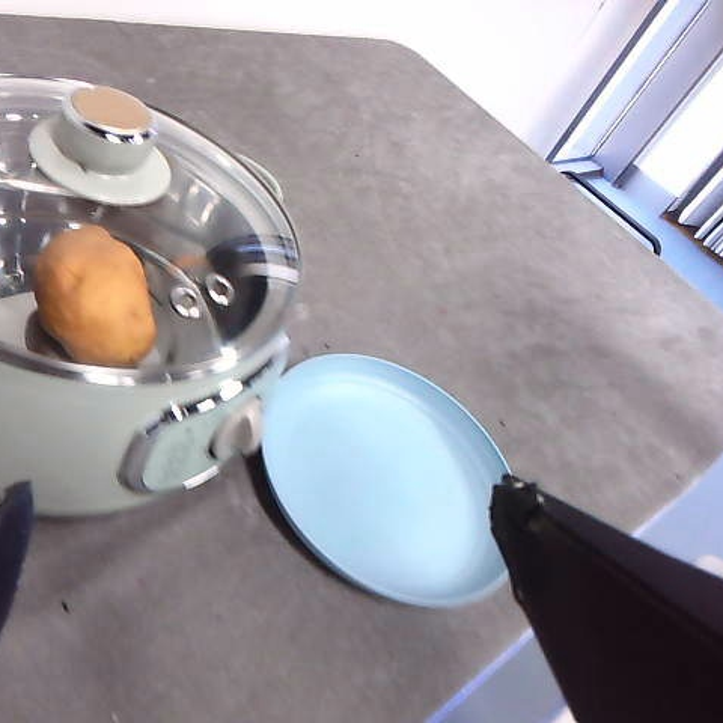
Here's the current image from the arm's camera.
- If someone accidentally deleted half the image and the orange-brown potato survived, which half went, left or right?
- Right.
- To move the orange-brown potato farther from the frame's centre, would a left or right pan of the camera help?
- Right.
